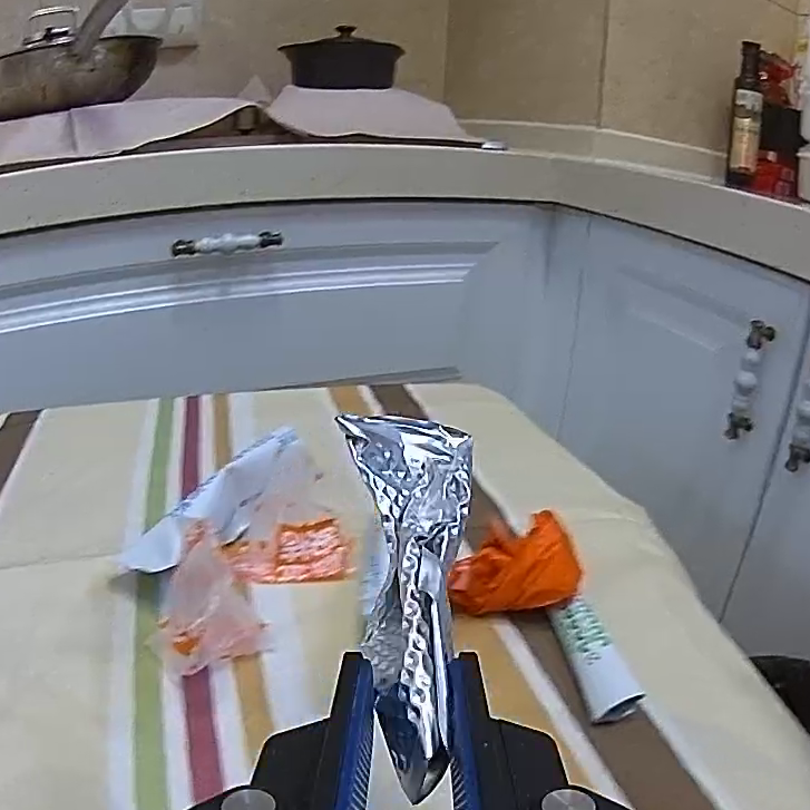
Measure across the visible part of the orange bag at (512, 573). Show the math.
Real size: about 3.9 cm
Edge pixels: (498, 523), (522, 608)
Size in pixels = sqrt((522 - 498)^2 + (608 - 523)^2) = 88 px
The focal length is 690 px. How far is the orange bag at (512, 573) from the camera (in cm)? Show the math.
Depth = focal length * real size / size in pixels = 690 * 3.9 / 88 = 30.6 cm
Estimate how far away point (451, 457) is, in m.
0.14
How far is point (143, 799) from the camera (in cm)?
20.5
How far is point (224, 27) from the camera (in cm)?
98.0
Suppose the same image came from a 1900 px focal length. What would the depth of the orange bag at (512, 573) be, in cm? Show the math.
Depth = focal length * real size / size in pixels = 1900 * 3.9 / 88 = 84.2 cm
